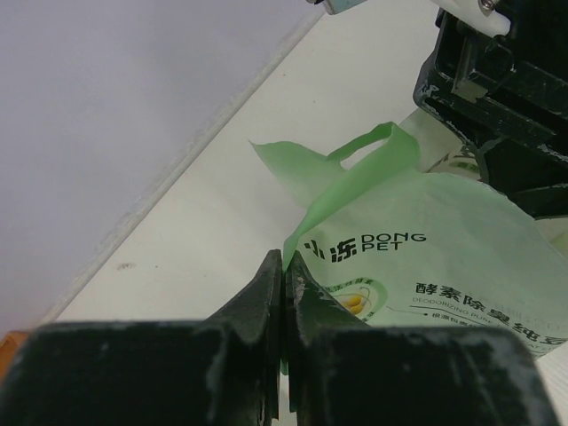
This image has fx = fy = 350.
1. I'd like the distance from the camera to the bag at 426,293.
17.8 cm
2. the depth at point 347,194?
15.1 cm
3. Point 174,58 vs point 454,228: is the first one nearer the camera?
no
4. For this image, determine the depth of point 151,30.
40.0 cm
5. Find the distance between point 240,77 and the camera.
53.5 cm
